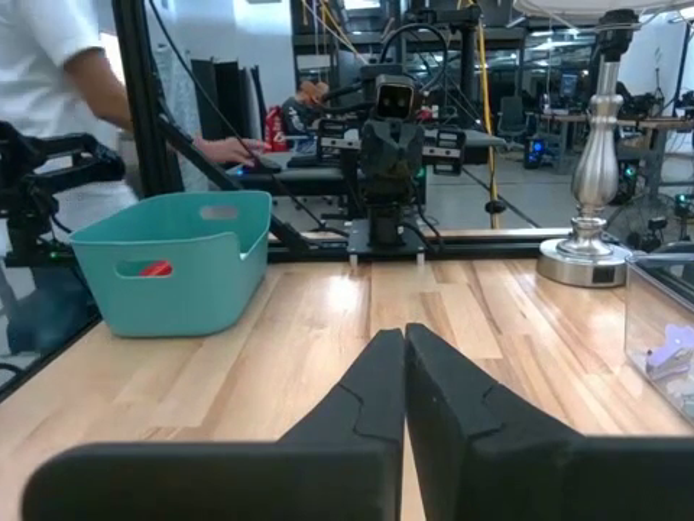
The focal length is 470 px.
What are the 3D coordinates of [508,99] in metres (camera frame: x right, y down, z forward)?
(1.791, -1.788, 5.130)

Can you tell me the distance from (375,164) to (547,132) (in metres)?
5.611

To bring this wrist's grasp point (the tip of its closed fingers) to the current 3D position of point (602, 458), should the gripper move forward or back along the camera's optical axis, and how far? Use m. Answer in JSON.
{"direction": "back", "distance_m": 0.074}

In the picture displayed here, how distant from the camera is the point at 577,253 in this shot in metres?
0.645

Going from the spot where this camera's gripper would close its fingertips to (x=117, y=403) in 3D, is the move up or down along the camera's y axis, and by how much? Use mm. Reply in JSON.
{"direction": "down", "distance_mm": 108}

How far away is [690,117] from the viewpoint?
3.903m

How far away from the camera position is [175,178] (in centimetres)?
75.4

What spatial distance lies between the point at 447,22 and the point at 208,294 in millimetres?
1305

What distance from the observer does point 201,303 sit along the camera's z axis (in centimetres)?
51.5

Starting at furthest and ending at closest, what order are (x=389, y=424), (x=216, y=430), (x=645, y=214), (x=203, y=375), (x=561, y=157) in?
1. (x=561, y=157)
2. (x=645, y=214)
3. (x=203, y=375)
4. (x=216, y=430)
5. (x=389, y=424)

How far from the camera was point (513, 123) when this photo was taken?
5240mm

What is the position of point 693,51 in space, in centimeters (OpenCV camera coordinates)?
(308.8, -186.2, 404.4)

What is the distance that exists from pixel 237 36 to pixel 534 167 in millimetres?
3596

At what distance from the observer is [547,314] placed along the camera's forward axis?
21.83 inches

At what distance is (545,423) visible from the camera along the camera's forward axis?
0.204ft

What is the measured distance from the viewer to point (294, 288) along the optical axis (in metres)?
0.667

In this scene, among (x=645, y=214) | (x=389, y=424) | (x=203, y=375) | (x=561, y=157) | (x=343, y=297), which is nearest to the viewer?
(x=389, y=424)

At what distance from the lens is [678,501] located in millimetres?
35

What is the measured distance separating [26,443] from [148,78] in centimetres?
52.2

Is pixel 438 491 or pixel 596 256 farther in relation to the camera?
pixel 596 256

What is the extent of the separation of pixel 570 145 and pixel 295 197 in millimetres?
5323

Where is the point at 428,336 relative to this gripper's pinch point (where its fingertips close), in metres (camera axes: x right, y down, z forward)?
(0.003, -0.004, -0.014)

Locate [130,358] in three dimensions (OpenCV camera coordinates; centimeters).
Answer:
(-22.7, 10.3, 49.7)

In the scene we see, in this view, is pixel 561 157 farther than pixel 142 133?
Yes

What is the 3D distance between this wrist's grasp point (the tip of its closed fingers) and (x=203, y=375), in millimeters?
392

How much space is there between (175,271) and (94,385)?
131 millimetres

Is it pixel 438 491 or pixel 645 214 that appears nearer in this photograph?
pixel 438 491
